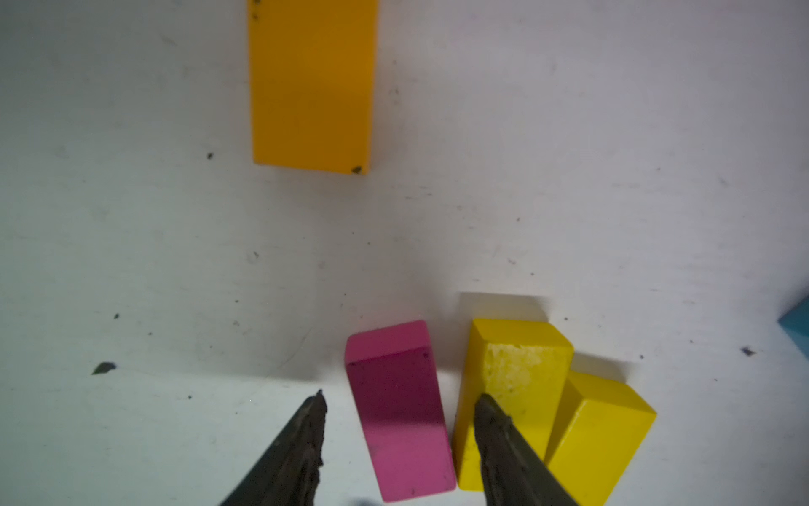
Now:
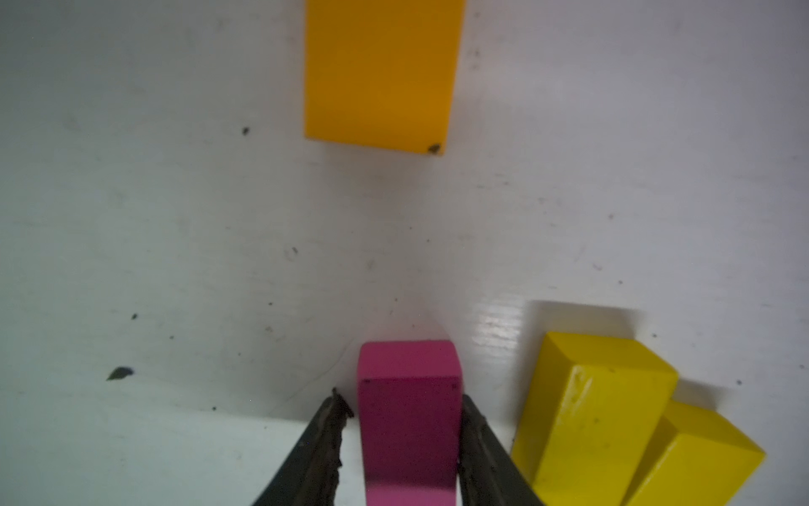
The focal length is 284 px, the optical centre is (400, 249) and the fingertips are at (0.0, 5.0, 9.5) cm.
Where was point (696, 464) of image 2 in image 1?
[600, 424]
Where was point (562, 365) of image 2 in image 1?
[480, 344]
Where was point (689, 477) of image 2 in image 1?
[597, 437]
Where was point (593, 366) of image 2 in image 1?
[502, 344]
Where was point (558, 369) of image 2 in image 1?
[479, 348]
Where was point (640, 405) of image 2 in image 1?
[546, 375]
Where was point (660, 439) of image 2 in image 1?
[570, 405]
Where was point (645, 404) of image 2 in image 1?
[550, 375]
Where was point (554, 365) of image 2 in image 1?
[476, 345]
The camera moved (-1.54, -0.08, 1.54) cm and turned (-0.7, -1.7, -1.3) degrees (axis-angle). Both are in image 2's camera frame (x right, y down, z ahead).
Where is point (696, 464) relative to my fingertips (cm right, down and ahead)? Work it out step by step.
Match in image 1: (600, 424)
Lens distortion: small
With the camera's turn undone = (600, 424) rotated by (0.7, 1.7, 1.3) degrees = (607, 428)
Parallax in x = 607 - 696 = -89 px
Pixels from centre = 607 - 400 = 207 px
Depth = (focal length * move right - pixels from centre * move ahead) / parallax = (284 * (-1.54) - 207 * 1.54) / (-89) = (-437.36 - 318.78) / (-89) = -756.14 / (-89) = 8.5 cm
Right of the camera ~ 8.9 cm
Down from the camera ~ 6.0 cm
From the fingertips = (right, down, depth) - fingertips = (8.9, 6.0, 8.5) - (0.0, 5.0, 9.5) = (8.9, 1.0, -1.0) cm
Between the fingers? no
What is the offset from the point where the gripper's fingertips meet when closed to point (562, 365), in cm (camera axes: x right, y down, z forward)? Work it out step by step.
Match in image 1: (480, 344)
Lens distortion: small
With the camera's turn undone = (480, 344) rotated by (0.7, 1.7, 1.3) degrees = (487, 343)
Parallax in x = 487 - 562 = -75 px
Pixels from centre = 487 - 400 = 87 px
Depth = (focal length * move right - pixels from centre * move ahead) / parallax = (284 * (-1.54) - 87 * 1.54) / (-75) = (-437.36 - 133.98) / (-75) = -571.34 / (-75) = 7.6 cm
Right of the camera ~ 4.4 cm
Down from the camera ~ 2.9 cm
From the fingertips = (right, down, depth) - fingertips = (4.4, 2.9, 7.6) - (0.0, 5.0, 9.5) = (4.4, -2.1, -1.9) cm
Between the fingers? no
